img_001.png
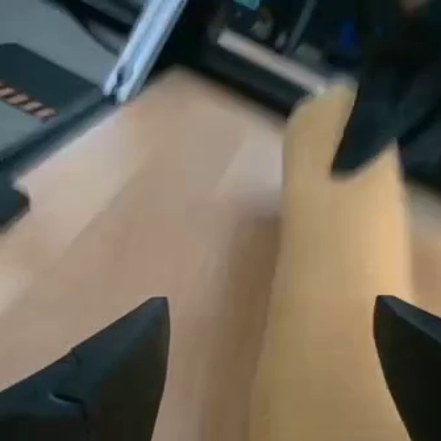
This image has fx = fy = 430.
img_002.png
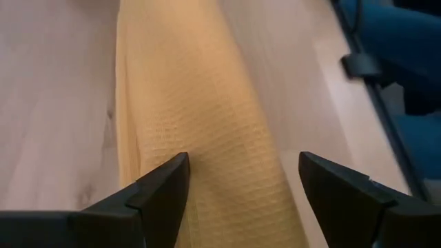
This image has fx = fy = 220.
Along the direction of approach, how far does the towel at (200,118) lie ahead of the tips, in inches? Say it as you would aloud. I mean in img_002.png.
One inch.
